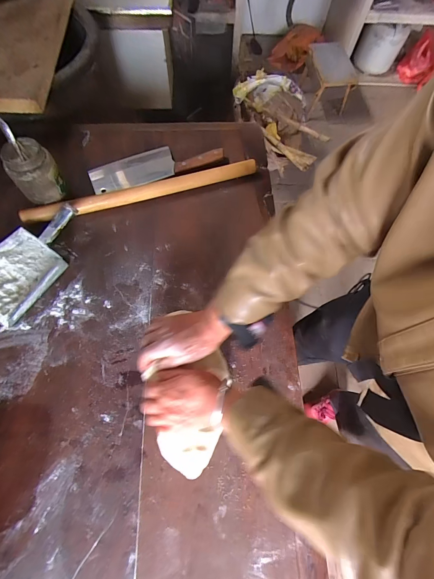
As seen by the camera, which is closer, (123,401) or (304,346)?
(123,401)

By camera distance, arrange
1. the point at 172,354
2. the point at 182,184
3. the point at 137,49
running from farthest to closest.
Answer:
the point at 137,49
the point at 182,184
the point at 172,354

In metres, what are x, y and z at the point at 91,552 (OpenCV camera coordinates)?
(-0.170, 0.354, 0.381)

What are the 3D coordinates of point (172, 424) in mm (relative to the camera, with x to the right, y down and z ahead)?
(-58, 176, 368)

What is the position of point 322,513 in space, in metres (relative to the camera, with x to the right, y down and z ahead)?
(0.083, 0.176, 0.222)

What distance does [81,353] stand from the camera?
48.2 cm

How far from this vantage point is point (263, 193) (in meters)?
0.647

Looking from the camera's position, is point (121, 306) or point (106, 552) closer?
point (106, 552)

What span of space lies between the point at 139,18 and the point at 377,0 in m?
1.371

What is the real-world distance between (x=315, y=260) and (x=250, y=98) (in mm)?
1470

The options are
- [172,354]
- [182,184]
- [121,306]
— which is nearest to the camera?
[172,354]

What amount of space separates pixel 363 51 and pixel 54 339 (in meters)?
2.263

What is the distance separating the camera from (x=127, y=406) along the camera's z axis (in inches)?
17.78

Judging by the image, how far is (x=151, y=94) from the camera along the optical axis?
123.3 cm

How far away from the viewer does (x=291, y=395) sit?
18.32 inches

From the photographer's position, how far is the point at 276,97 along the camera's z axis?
1.560 metres

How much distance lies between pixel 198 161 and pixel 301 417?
561 millimetres

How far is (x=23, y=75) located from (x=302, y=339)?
956 millimetres

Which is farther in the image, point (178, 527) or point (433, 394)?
point (178, 527)

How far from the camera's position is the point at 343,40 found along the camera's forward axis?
1.663 metres

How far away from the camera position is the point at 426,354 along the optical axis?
0.196 m

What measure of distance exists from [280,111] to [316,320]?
4.761 ft

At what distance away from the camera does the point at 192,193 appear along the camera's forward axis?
0.624m
